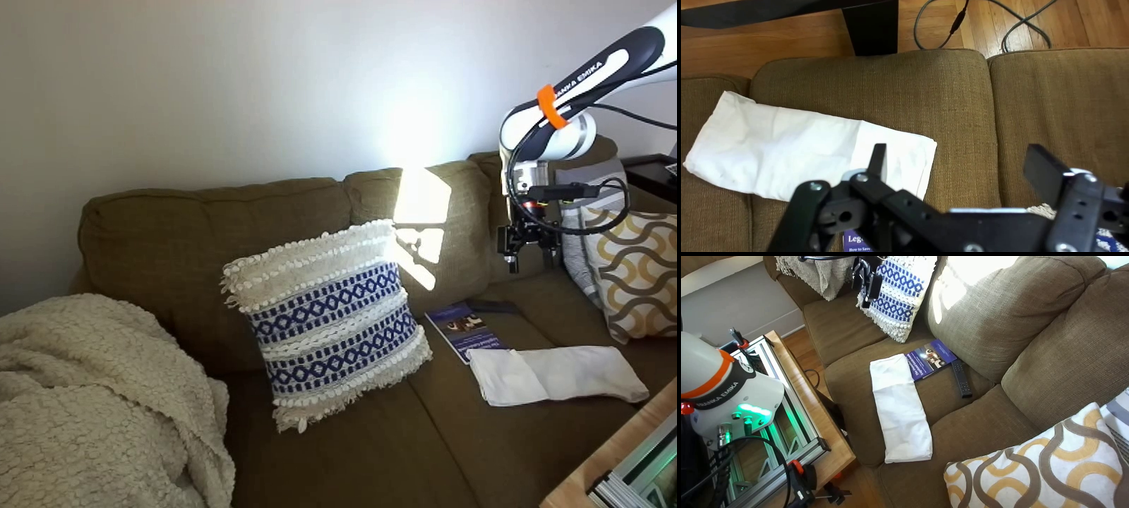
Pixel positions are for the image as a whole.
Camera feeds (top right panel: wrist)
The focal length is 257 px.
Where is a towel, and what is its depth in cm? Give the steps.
Pixel: (796, 146)
Opposite edges: (698, 134), (928, 184)
Size in the image = √((928 − 698)² + (184 − 134)²) = 235 px
Actual size ≈ 45.9 cm
Distance from the camera = focal length × actual size / size in the image = 257 × 45.9 / 235 = 50.2 cm
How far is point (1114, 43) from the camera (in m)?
1.15
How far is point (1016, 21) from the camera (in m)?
1.16
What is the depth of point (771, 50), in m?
1.09
